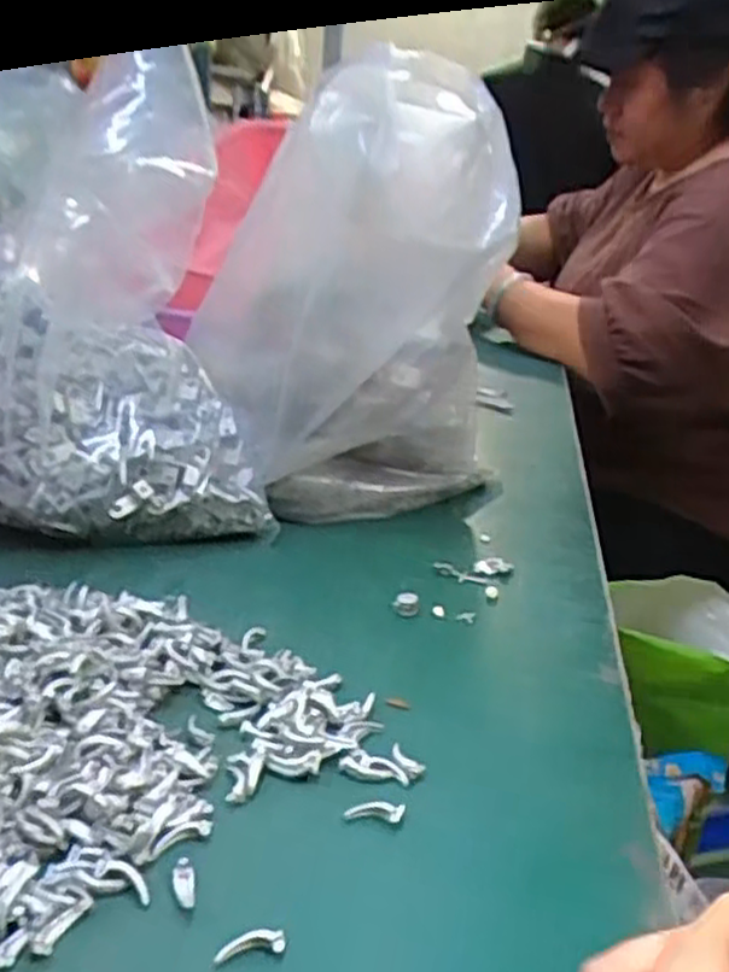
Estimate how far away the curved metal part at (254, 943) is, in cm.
26.8
